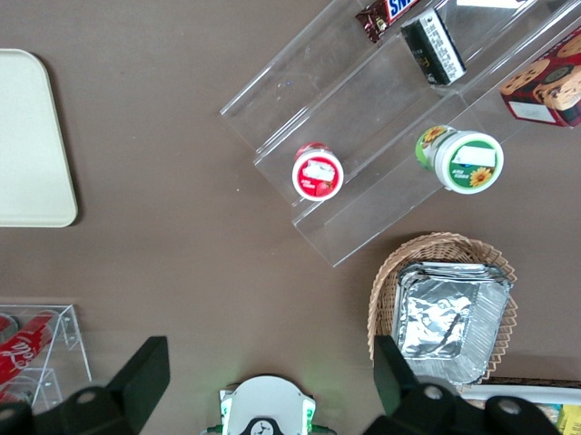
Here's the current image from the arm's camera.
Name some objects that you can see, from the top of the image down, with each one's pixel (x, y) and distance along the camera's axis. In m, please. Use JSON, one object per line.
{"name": "black box", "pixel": [427, 36], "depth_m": 0.351}
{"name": "red cookie box", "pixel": [547, 90], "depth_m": 0.291}
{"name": "clear acrylic shelf", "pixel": [370, 102], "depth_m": 0.442}
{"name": "white green jar", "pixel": [465, 162], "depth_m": 0.304}
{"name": "small red white jar", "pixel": [318, 175], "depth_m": 0.375}
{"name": "white tray", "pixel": [36, 186], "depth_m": 0.558}
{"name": "wicker basket", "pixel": [435, 246], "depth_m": 0.549}
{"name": "red bottle", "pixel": [20, 350], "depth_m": 0.545}
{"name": "clear acrylic shelf", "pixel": [61, 369], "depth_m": 0.690}
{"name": "white tray", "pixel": [536, 394], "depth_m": 0.648}

